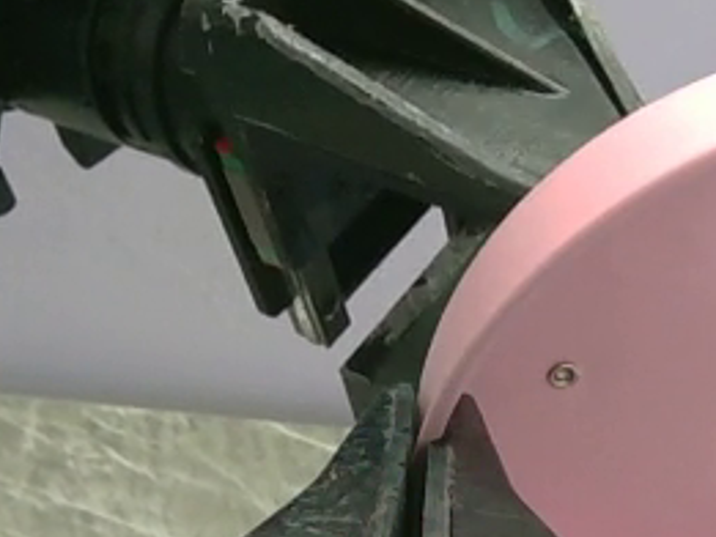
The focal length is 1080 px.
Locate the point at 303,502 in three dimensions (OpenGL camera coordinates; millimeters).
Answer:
(-5, -23, -105)

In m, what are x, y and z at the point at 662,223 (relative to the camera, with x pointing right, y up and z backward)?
(0.038, 0.006, -0.131)

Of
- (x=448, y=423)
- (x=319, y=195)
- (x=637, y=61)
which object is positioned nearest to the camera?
(x=448, y=423)

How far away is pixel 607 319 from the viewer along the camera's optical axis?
0.456 ft

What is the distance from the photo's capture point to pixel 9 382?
749 mm

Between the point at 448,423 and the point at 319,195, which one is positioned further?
the point at 319,195

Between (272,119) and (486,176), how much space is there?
42 mm

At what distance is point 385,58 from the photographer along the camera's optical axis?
0.606 ft

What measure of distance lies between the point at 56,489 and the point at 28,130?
0.696 ft

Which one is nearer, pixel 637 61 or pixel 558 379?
pixel 558 379

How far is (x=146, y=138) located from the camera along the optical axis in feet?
0.840

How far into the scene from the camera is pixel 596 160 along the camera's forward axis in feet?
0.389

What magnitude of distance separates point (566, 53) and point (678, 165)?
0.248 ft

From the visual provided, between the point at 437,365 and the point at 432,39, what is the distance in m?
0.072

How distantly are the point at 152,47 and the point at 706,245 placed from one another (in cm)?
14.7

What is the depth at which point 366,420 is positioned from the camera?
13.4 cm

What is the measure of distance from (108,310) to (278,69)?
0.578 meters

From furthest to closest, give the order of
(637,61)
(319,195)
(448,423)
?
(637,61)
(319,195)
(448,423)

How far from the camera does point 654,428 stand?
15.3 centimetres

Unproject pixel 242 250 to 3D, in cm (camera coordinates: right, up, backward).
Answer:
(-2.3, 0.3, -21.9)

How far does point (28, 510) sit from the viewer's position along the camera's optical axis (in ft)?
2.100

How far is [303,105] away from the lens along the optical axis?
0.575 feet
